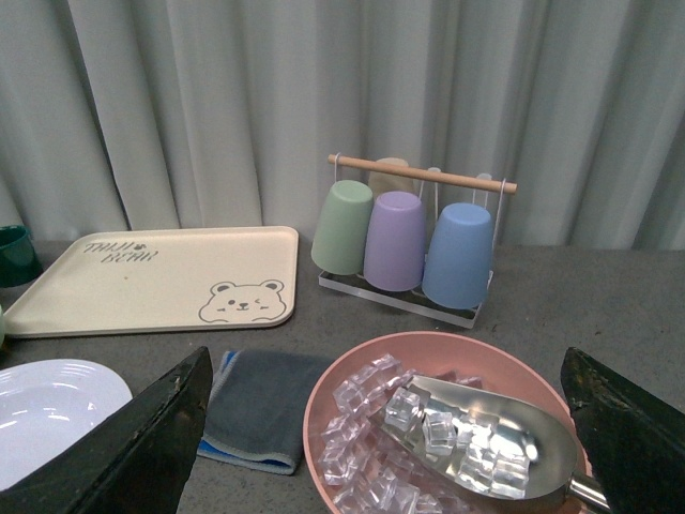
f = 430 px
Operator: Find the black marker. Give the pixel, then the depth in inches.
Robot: Not in frame.
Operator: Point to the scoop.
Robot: [482, 440]
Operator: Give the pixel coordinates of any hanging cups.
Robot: [395, 241]
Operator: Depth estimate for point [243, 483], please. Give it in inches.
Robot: 14.6 inches.
